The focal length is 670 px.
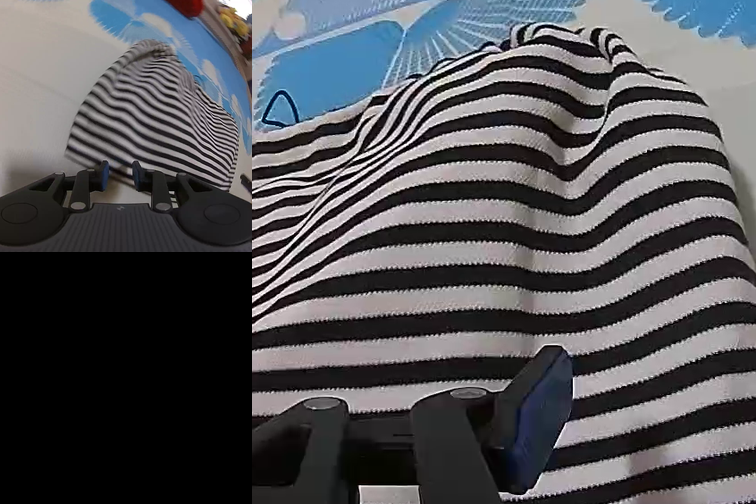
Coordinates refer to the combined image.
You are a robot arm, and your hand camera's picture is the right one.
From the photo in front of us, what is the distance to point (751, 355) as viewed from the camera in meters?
0.192

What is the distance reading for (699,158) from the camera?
0.222 m

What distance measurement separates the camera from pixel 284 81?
49.0cm

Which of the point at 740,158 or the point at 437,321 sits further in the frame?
the point at 740,158

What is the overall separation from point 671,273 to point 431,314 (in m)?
0.081

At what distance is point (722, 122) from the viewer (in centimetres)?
30.6

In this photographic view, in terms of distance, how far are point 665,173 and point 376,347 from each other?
117 millimetres

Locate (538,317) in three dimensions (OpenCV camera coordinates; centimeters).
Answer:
(1.1, 2.2, 22.8)

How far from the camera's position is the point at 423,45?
0.443 meters

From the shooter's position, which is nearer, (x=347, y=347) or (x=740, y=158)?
(x=347, y=347)

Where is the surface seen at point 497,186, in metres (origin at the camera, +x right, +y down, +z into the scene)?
(-0.003, -0.023, 0.240)

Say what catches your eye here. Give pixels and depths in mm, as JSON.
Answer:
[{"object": "black-and-white striped garment", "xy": [390, 286], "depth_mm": 232}]

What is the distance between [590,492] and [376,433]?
120mm

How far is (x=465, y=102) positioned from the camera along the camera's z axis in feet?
0.863

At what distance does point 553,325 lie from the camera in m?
0.227

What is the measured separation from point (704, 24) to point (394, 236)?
0.228 m

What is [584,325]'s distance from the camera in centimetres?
22.3
